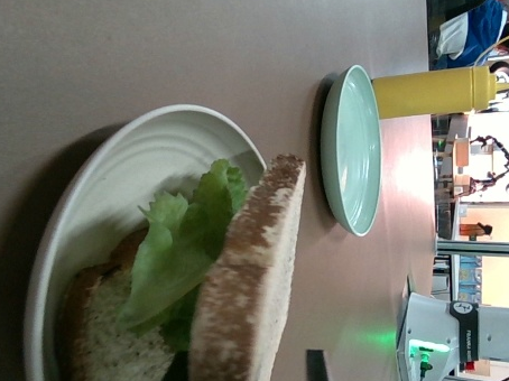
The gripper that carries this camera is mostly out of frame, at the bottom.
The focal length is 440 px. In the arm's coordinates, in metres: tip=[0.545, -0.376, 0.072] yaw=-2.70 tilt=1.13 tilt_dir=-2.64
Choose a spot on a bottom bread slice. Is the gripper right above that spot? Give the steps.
Bottom bread slice: at (103, 328)
Going straight down, the gripper lands at: (127, 350)
Gap right in the image ≈ -0.013 m
Gap up in the image ≈ 0.014 m
Image right, in the arm's axes = (cos(yaw), sin(yaw)) = (cos(-2.70), sin(-2.70)) = (-0.904, -0.427)
Image up, in the arm's axes = (-sin(yaw), cos(yaw)) = (0.427, -0.904)
Move = gap right × image right + gap up × image up = -0.013 × (-0.904, -0.427) + 0.014 × (0.427, -0.904) = (0.018, -0.007) m
Goal = tip + move = (0.545, -0.376) + (0.018, -0.007) = (0.563, -0.383) m
Length of the move = √(0.018² + (-0.007)²) = 0.019 m
Lined up (within 0.02 m)? 0.019 < 0.02, so yes
